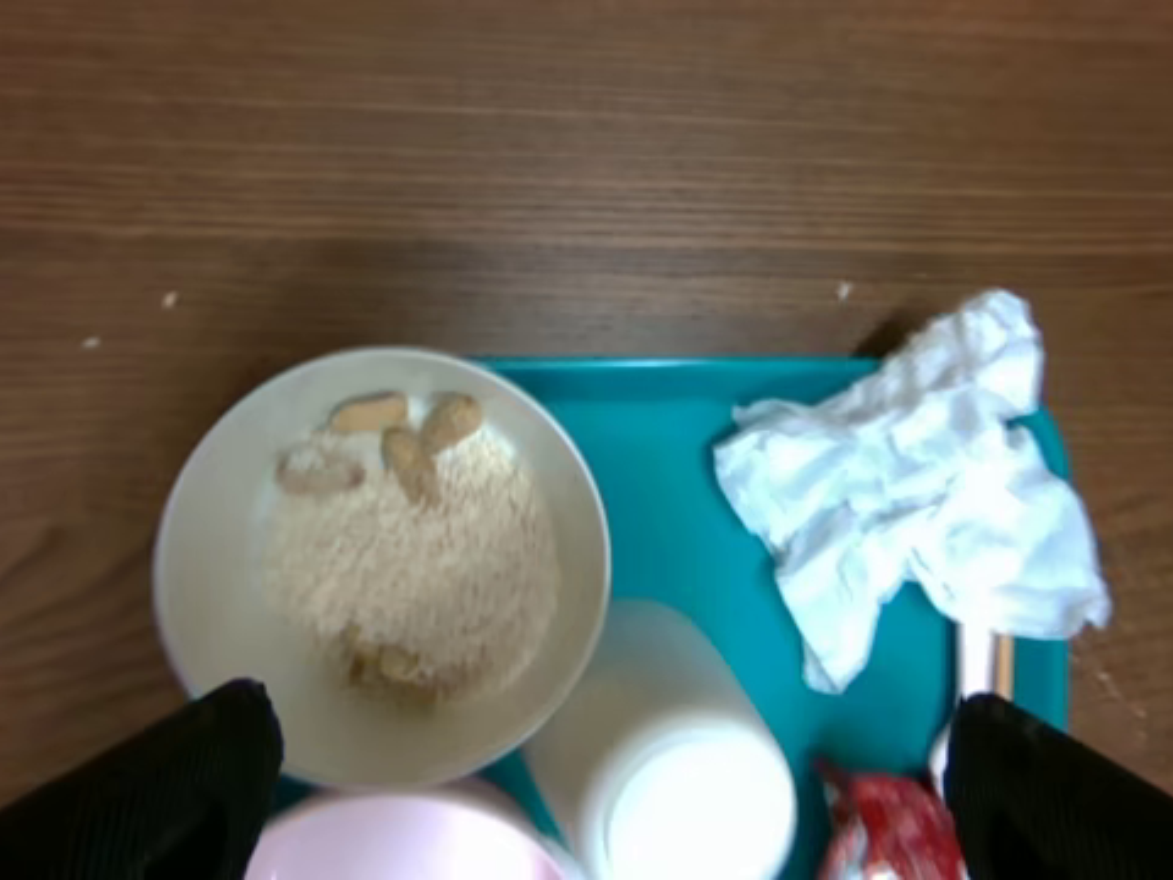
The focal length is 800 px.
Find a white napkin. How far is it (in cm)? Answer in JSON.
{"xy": [888, 487], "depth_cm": 26.1}
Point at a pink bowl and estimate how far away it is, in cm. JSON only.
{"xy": [431, 834], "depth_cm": 21.6}
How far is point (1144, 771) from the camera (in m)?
0.33
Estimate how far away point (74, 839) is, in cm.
6.1
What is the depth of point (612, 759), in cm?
19.2
